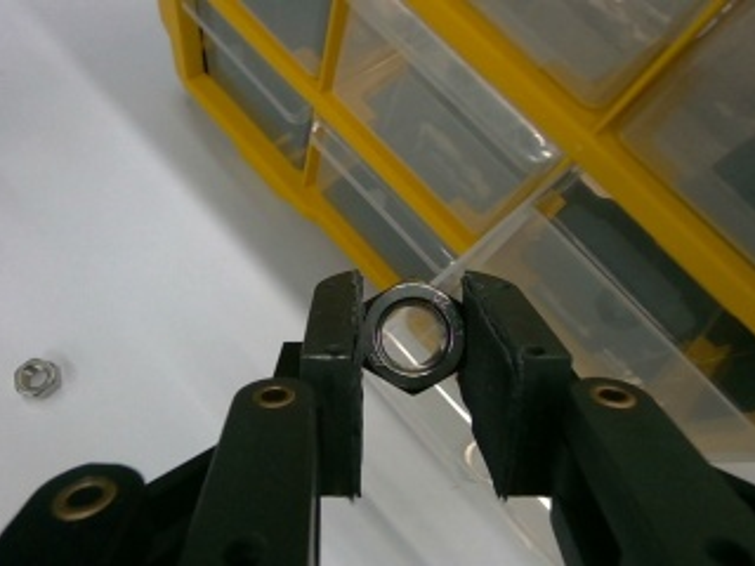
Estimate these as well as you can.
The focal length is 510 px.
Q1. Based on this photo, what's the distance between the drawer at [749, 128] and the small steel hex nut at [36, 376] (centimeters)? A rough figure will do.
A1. They're about 36 centimeters apart.

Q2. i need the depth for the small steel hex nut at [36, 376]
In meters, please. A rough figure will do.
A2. That's 0.30 meters.

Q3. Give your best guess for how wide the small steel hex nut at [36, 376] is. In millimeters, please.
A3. Somewhere near 25 millimeters.

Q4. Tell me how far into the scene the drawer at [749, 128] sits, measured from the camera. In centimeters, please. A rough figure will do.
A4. Approximately 14 centimeters.

